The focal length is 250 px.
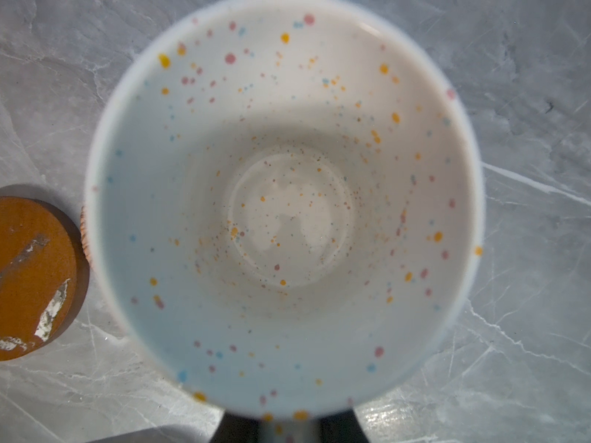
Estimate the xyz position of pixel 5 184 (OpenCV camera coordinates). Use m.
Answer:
(-0.228, -0.028, 0.194)

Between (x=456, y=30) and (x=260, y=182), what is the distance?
0.654 feet

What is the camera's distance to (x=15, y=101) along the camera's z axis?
0.646 feet

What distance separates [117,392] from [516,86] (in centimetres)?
37.5

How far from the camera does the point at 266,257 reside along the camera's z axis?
142mm

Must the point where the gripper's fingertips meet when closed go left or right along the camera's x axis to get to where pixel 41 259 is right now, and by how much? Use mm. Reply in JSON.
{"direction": "left", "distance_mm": 182}

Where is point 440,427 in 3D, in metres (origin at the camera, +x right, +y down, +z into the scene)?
(0.105, 0.139, 0.184)

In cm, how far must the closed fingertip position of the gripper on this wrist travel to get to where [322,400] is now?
4.3

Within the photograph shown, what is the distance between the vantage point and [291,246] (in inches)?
5.59

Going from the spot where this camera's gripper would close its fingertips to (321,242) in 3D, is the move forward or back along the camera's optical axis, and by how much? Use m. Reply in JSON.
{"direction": "forward", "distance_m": 0.046}

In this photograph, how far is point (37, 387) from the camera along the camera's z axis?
0.189 m

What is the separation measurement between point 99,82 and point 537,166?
1.146 feet

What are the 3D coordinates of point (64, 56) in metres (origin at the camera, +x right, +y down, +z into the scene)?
(-0.188, -0.126, 0.198)

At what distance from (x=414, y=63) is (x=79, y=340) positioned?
0.852 feet

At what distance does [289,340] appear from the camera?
0.080 m

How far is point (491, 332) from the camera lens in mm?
186

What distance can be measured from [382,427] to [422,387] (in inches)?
1.57

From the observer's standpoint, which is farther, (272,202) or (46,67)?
(46,67)

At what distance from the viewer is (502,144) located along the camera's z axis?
0.624ft

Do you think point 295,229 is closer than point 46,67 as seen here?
Yes

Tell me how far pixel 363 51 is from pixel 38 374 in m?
0.286

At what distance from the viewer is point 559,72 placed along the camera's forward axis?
0.629 feet

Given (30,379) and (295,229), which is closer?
(295,229)

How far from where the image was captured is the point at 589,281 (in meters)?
0.186

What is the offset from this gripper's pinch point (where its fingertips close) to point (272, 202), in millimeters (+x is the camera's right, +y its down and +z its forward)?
(-12, -58, 45)
